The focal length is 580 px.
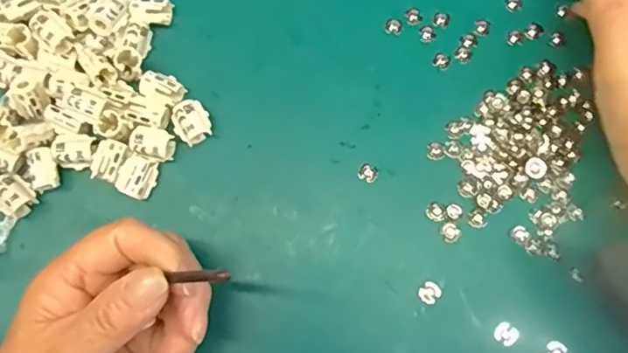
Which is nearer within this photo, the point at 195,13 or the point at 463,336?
the point at 463,336

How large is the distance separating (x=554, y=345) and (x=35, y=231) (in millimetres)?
288

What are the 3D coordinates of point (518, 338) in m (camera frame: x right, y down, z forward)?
(0.108, 0.086, 0.308)

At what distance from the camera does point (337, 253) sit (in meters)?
0.319

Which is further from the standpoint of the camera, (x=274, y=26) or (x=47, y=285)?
(x=274, y=26)

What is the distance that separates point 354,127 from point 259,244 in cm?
8.5

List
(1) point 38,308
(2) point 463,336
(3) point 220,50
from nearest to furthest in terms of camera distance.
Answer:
(1) point 38,308 → (2) point 463,336 → (3) point 220,50

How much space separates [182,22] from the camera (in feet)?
1.142

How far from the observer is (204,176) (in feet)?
1.066

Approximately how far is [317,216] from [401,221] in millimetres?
47

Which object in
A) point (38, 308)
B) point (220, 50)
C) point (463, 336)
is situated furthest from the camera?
point (220, 50)

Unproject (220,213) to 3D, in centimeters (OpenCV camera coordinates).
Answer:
(-5.1, 2.0, 32.0)

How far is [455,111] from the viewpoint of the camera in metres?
0.333

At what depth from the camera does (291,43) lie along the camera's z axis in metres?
0.343

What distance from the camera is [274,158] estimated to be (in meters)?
0.328

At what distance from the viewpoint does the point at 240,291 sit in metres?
0.315

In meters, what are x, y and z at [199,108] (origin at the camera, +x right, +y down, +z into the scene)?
(-0.063, -0.038, 0.323)

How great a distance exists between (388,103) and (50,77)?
0.625 feet

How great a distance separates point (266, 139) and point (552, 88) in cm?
16.7

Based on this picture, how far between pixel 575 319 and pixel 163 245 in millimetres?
218

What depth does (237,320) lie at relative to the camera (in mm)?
313

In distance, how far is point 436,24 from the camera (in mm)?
345
